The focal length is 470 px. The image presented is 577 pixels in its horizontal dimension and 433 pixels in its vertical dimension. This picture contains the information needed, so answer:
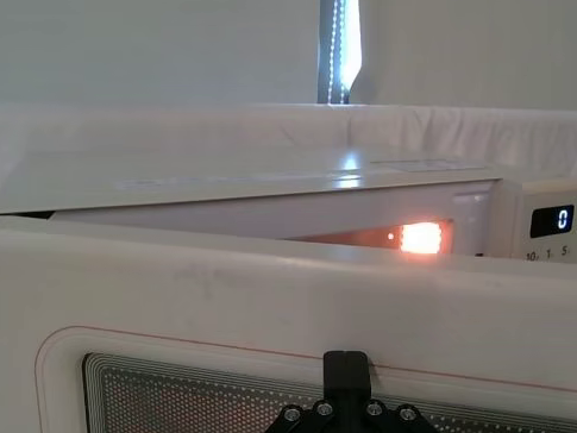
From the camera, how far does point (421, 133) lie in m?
0.706

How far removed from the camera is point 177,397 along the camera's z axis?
0.194 metres

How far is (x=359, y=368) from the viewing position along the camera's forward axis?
168 mm

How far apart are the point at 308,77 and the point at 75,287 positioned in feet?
2.396

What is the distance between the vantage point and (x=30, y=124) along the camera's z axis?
510 mm

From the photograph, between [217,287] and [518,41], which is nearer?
[217,287]

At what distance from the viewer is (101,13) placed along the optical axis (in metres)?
0.712

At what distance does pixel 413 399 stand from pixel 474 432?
26mm

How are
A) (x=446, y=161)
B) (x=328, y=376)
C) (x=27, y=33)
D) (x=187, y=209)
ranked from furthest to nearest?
(x=27, y=33)
(x=446, y=161)
(x=187, y=209)
(x=328, y=376)

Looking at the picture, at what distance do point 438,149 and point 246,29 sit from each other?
38.0cm

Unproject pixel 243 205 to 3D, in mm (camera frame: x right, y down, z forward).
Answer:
(-26, -7, 276)

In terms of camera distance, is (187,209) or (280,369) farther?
(187,209)

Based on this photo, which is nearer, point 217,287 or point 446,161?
point 217,287

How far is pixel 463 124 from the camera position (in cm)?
73.8

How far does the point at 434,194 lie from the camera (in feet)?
1.108

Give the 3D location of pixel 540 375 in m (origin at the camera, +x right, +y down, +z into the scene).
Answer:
(0.093, 0.059, 0.170)

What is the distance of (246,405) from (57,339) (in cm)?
8.2

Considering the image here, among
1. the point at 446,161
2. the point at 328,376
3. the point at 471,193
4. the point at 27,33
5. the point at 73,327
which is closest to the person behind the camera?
the point at 328,376

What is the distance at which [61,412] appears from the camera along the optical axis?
0.674 feet

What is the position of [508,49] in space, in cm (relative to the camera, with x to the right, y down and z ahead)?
(46.8, -35.6, 95.9)

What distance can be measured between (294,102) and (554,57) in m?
0.607

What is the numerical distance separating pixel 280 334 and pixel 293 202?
0.117 m

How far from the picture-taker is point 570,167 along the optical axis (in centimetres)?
85.7
